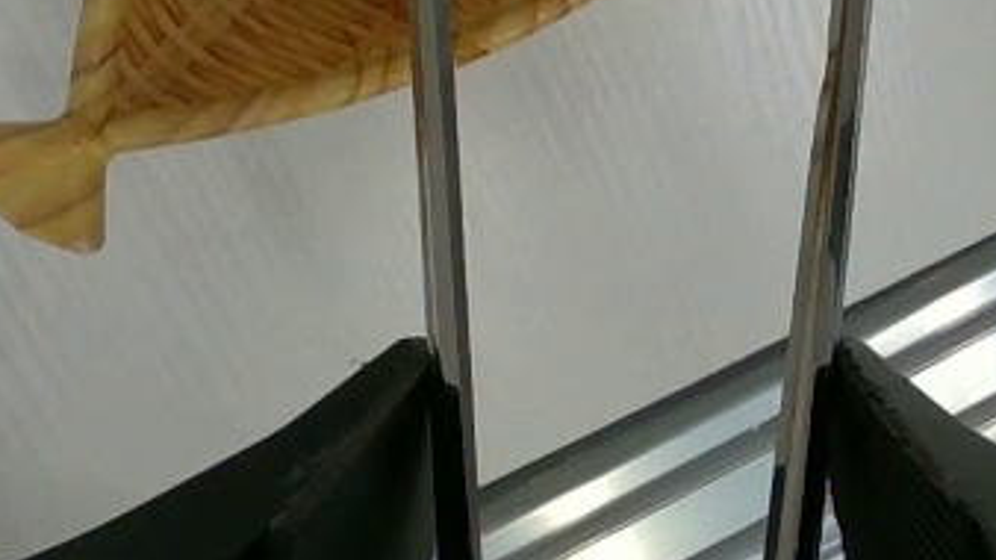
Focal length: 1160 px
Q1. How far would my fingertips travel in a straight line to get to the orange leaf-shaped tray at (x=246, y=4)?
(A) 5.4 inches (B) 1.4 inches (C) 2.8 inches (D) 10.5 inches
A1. (A)

